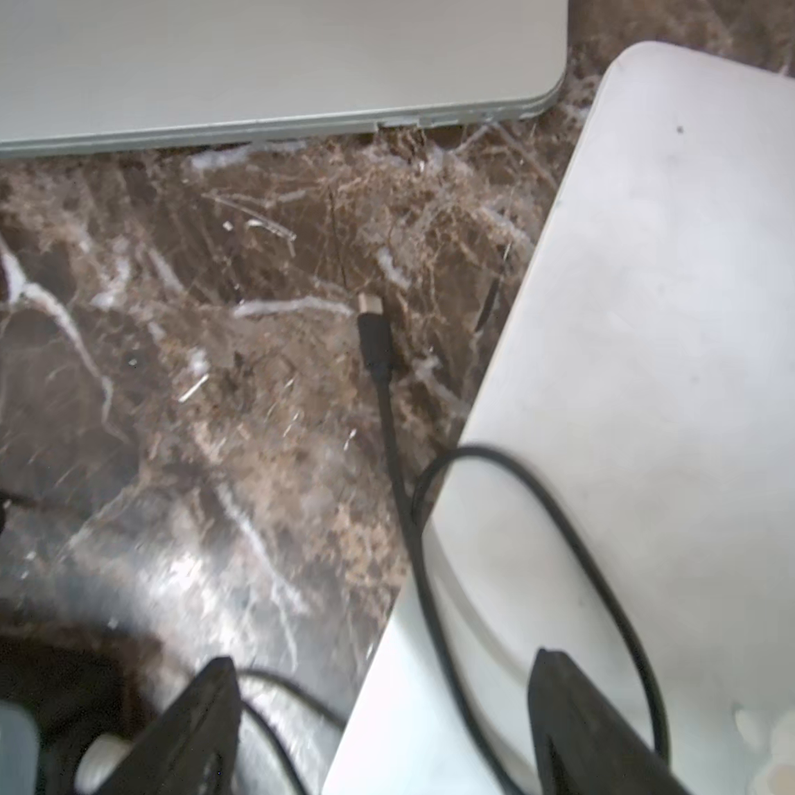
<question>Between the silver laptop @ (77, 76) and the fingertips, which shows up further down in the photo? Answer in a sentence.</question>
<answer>In the photo, the fingertips appear further down.</answer>
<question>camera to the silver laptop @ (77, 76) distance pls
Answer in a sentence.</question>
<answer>The silver laptop @ (77, 76) appears at a camera distance of 158mm.</answer>
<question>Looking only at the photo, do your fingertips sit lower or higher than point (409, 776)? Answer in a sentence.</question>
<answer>The fingertips are higher in the photo.</answer>
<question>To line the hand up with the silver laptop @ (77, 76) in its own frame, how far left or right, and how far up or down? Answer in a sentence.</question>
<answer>Aligning the claw with the silver laptop @ (77, 76) in the gripper's own frame takes 106mm to the left and 113mm up.</answer>
